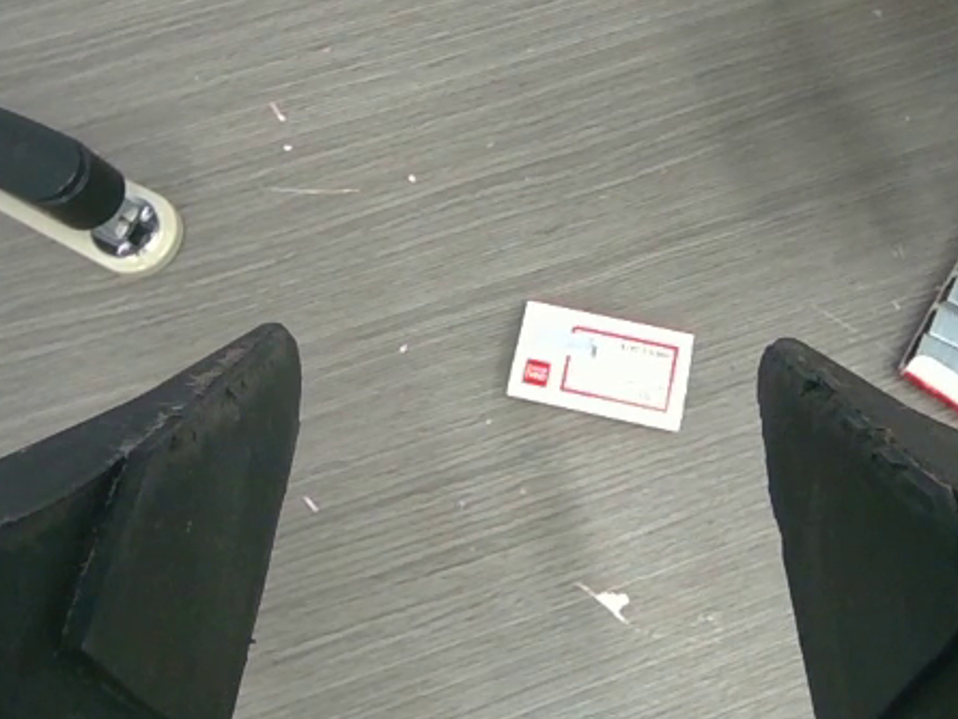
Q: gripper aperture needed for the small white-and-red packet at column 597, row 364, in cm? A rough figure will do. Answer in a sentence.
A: I'd put it at 4 cm.
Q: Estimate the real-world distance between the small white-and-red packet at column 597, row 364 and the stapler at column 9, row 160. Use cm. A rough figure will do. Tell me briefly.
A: Best guess: 23 cm.
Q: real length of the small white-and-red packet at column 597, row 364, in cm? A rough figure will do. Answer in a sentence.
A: It's 7 cm long.
